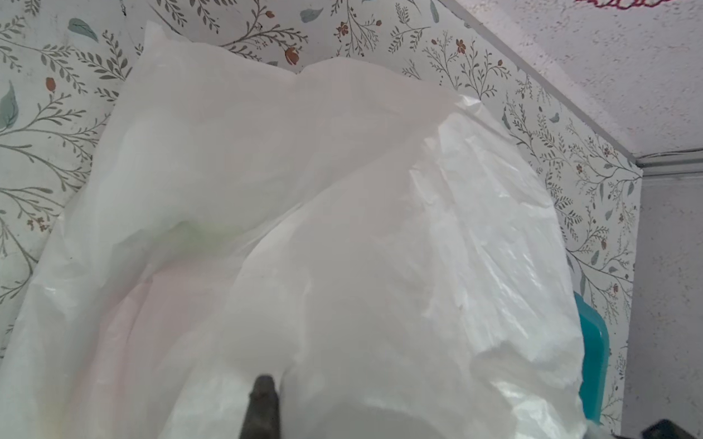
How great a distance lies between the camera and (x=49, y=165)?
0.242 meters

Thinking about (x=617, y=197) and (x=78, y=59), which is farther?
(x=617, y=197)

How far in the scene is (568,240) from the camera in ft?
2.022

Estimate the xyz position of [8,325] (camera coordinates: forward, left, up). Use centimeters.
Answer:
(23.2, 24.0, -7.1)

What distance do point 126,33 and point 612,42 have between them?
0.618 metres

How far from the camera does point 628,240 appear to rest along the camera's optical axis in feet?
2.324

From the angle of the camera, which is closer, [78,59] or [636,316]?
[78,59]

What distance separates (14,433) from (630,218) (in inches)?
33.44

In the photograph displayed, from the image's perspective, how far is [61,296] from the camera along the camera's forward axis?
23.7 cm

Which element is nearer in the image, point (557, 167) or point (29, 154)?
point (29, 154)

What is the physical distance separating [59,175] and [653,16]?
678 millimetres

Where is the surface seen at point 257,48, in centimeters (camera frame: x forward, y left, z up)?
(33.3, 9.1, 15.3)

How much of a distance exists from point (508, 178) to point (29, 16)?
1.088 ft

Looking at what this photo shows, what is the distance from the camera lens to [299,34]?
359 mm

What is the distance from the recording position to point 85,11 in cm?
25.0

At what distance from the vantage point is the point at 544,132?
590 mm

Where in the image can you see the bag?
[300, 227]

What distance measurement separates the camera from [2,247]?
228 mm
